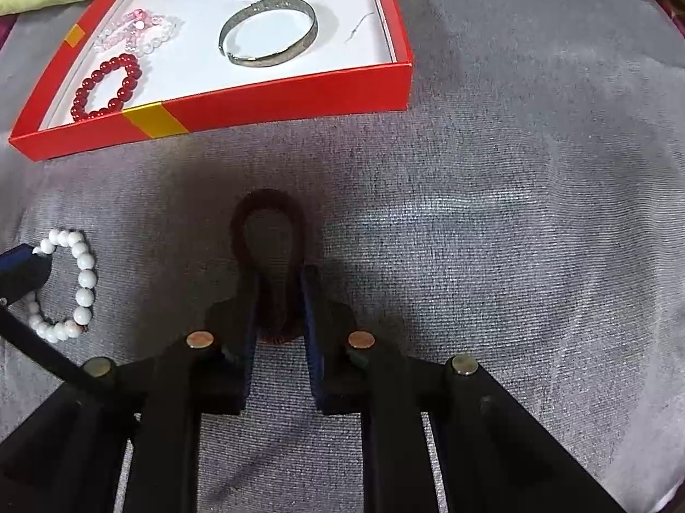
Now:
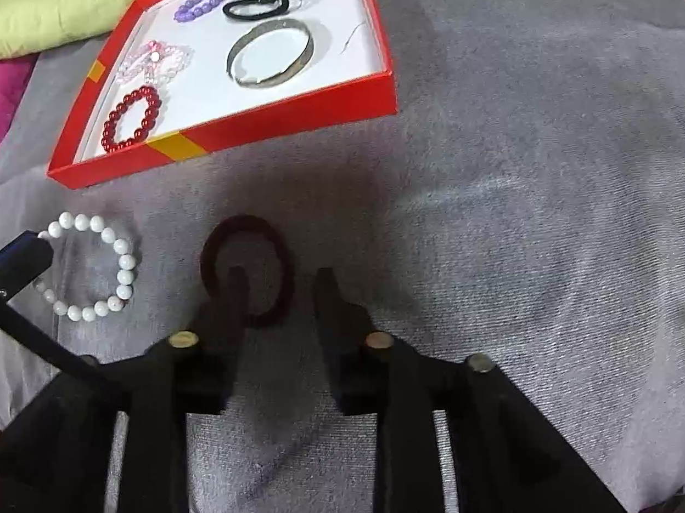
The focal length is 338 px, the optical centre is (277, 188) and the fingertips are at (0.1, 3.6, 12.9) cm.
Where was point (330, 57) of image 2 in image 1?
[335, 43]
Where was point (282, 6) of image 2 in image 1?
out of view
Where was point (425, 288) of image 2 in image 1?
[432, 304]
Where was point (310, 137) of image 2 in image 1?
[309, 125]
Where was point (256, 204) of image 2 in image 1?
[242, 193]
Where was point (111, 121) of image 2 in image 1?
[84, 89]
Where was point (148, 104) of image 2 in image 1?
[127, 74]
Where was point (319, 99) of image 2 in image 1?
[322, 83]
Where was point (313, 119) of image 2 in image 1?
[314, 105]
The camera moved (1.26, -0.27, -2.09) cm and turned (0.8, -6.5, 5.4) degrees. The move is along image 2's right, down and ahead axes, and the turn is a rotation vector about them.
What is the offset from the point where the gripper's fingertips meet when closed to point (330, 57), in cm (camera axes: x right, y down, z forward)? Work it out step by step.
Same point in image 1: (335, 43)
Lens distortion: small
Without the rotation = (335, 43) rotated by (-0.8, 6.5, -5.4) degrees = (361, 38)
Disparity in x = 361 − 330 = 31 px
Pixels from centre = 361 − 277 = 84 px
Depth = (focal length × move right − pixels from centre × move ahead) ÷ disparity = (338 × 1.26 − 84 × (-2.09)) ÷ 31 = (425.88 − (-175.56)) ÷ 31 = 601.44 ÷ 31 = 19.4 cm
Right of the camera ≈ 3.2 cm
Down from the camera ≈ -8.1 cm
Offset = (right, down, depth) − fingertips = (3.2, -8.1, 19.4) − (0.1, 3.6, 12.9) = (3.1, -11.7, 6.5) cm
Between the fingers? no
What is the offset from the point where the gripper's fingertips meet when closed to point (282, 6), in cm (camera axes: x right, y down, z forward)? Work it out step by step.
Same point in image 1: out of view, so can't triangulate
Estimated depth ≈ 22.4 cm
Right of the camera ≈ 0.4 cm
Down from the camera ≈ -13.5 cm
Offset = (right, down, depth) − fingertips = (0.4, -13.5, 22.4) − (0.1, 3.6, 12.9) = (0.3, -17.1, 9.5) cm
Between the fingers? no
